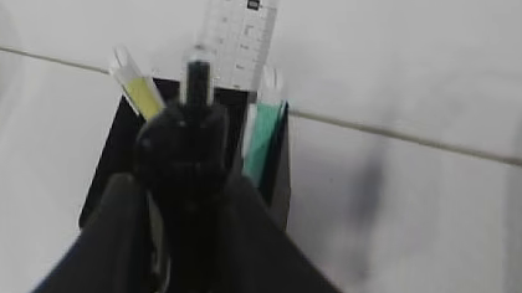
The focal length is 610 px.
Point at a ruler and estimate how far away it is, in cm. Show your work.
Position in the image: (239, 16)
Endpoints: (202, 31), (268, 45)
Size in pixels = √((268 − 202)² + (45 − 31)²) = 67 px
Physical size ≈ 2.8 cm
Distance from the camera = focal length × physical size ÷ size in pixels = 610 × 2.8 ÷ 67 = 25.5 cm
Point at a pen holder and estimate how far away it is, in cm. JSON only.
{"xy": [118, 150], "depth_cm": 26.7}
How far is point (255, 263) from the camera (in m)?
0.08
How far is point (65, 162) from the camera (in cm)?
37.9
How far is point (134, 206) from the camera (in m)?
0.10
